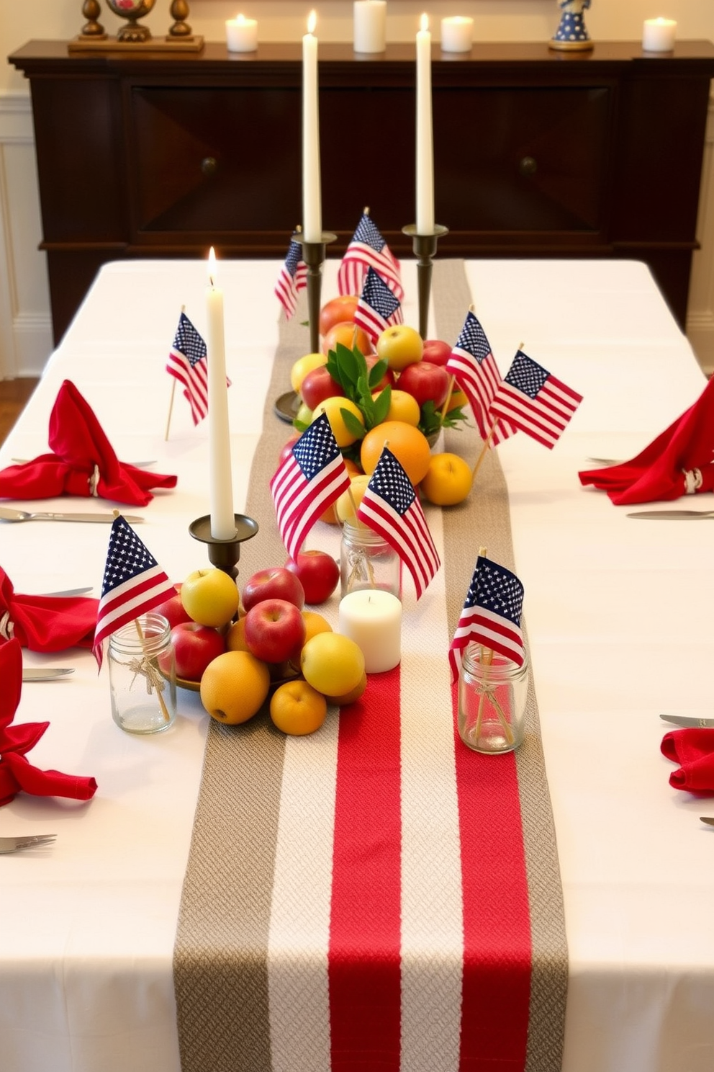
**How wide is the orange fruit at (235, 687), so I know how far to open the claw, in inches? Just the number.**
2.4

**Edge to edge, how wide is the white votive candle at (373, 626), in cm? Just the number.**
5.0

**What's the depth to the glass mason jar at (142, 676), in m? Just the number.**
1.639

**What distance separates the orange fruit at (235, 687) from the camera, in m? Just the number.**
1.604

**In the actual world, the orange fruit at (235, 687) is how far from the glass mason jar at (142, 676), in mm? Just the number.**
87

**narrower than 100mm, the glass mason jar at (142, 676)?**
yes

